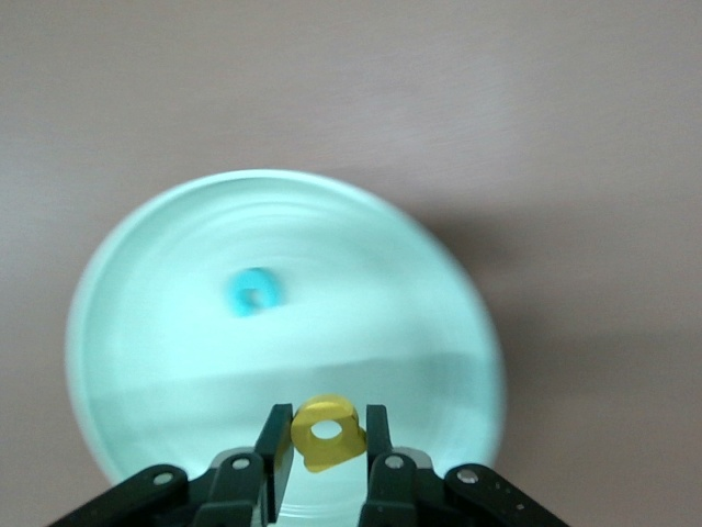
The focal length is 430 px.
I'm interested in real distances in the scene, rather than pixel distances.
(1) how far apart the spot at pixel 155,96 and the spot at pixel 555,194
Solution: Approx. 0.186 metres.
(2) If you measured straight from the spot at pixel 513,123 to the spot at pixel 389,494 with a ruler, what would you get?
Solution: Approx. 0.151 metres.
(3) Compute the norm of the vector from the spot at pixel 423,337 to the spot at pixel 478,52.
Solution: Approx. 0.124 metres.
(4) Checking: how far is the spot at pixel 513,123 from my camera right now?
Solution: Approx. 0.178 metres.
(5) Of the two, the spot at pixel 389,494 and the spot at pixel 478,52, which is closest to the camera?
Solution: The spot at pixel 389,494.
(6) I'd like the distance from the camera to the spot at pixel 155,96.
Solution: Approx. 0.197 metres.
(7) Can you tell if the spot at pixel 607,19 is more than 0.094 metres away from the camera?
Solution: Yes.
